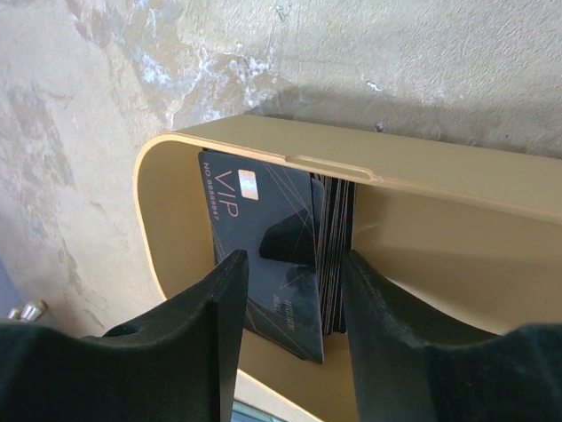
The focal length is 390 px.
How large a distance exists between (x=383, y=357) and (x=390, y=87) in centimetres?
8.4

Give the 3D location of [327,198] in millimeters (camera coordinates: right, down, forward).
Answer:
(15, -4, 125)

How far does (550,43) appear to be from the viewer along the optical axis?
0.302 ft

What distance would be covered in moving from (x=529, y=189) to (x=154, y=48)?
17.2 centimetres

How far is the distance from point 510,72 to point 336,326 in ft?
0.37

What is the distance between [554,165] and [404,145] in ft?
0.12

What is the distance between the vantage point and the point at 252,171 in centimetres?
13.5

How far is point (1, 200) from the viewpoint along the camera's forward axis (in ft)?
1.52

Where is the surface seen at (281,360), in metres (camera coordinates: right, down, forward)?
(0.000, 0.064, 0.163)

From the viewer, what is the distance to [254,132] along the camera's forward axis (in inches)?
4.99

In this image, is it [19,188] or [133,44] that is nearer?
[133,44]

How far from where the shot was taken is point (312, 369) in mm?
157

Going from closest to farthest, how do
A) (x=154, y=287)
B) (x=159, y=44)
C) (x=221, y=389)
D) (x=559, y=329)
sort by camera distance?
(x=559, y=329) < (x=221, y=389) < (x=159, y=44) < (x=154, y=287)

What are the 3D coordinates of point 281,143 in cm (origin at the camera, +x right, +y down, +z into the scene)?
(0.0, -2.0, 11.4)

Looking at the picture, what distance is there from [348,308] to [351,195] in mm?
40

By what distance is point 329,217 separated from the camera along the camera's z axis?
0.427 feet

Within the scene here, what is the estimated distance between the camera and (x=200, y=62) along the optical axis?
0.561ft

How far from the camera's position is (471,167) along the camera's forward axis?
0.09m

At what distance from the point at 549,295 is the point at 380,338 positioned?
2.71 inches

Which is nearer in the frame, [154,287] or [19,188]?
[154,287]

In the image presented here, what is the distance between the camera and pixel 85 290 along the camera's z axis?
394 millimetres

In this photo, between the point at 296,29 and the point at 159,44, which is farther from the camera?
the point at 159,44

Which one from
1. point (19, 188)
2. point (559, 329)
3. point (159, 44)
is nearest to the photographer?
point (559, 329)
